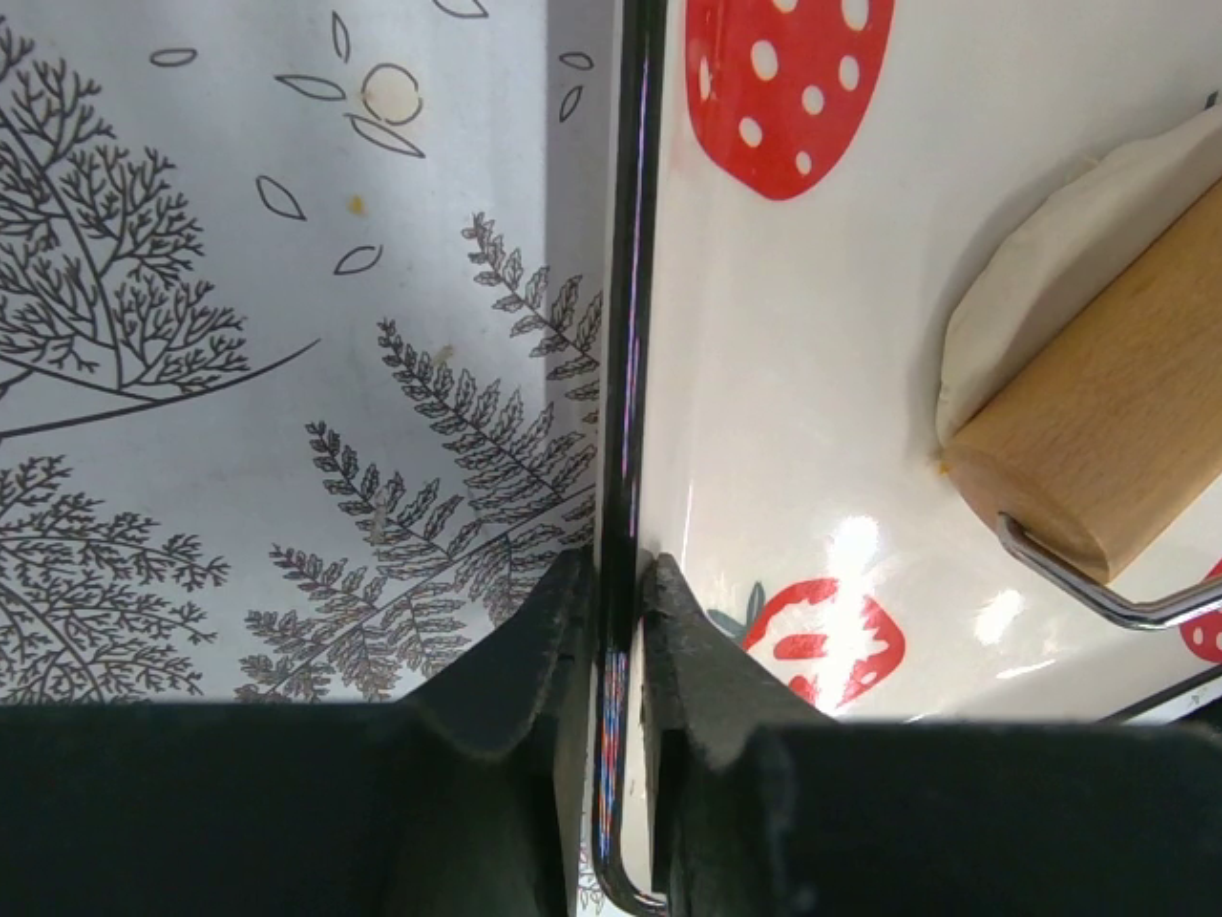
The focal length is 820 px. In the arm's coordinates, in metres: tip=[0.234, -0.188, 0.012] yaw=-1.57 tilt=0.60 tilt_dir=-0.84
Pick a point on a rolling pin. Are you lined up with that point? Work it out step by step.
Rolling pin: pixel (1201, 342)
Spot straight below the gripper: (612, 570)
Offset right in the image ≈ 0.106 m
Offset up in the image ≈ 0.037 m
Image right, in the arm's axes = (cos(yaw), sin(yaw)) = (cos(-1.57), sin(-1.57)) = (0.001, -1.000)
Image up, in the arm's axes = (-sin(yaw), cos(yaw)) = (1.000, 0.001)
Move = offset right × image right + offset up × image up = 0.106 × (0.001, -1.000) + 0.037 × (1.000, 0.001) = (0.037, -0.106) m
Target = tip + move = (0.234, -0.188) + (0.037, -0.106) = (0.271, -0.294) m
Length of the move = √(0.037² + (-0.106)²) = 0.112 m
Lined up (within 0.02 m)? 0.112 ≥ 0.02, so no
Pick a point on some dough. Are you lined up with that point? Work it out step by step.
Dough: pixel (1106, 214)
Spot straight below the gripper: (612, 570)
Offset right in the image ≈ 0.103 m
Offset up in the image ≈ 0.056 m
Image right, in the arm's axes = (cos(yaw), sin(yaw)) = (cos(-1.57), sin(-1.57)) = (0.001, -1.000)
Image up, in the arm's axes = (-sin(yaw), cos(yaw)) = (1.000, 0.001)
Move = offset right × image right + offset up × image up = 0.103 × (0.001, -1.000) + 0.056 × (1.000, 0.001) = (0.056, -0.103) m
Target = tip + move = (0.234, -0.188) + (0.056, -0.103) = (0.290, -0.291) m
Length of the move = √(0.056² + (-0.103)²) = 0.117 m
Lined up (within 0.02 m)? 0.117 ≥ 0.02, so no
